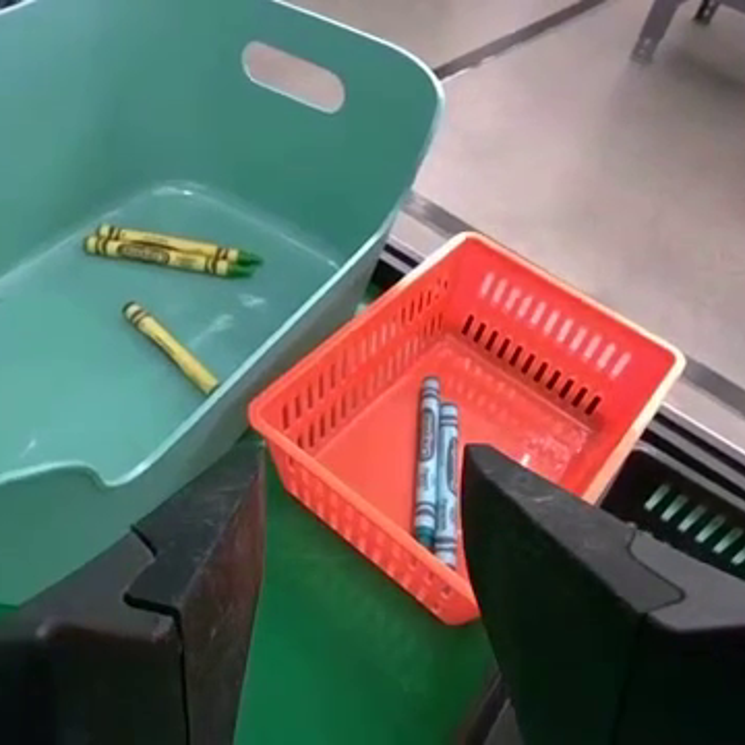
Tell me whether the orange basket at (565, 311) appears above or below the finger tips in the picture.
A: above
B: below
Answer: A
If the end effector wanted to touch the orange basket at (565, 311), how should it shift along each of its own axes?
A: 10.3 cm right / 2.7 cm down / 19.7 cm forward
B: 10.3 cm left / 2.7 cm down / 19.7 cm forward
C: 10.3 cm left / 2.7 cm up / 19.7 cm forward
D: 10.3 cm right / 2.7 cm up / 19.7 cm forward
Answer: A
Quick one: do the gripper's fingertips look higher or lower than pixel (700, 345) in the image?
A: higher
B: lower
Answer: B
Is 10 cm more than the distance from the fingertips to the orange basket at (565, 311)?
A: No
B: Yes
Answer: A
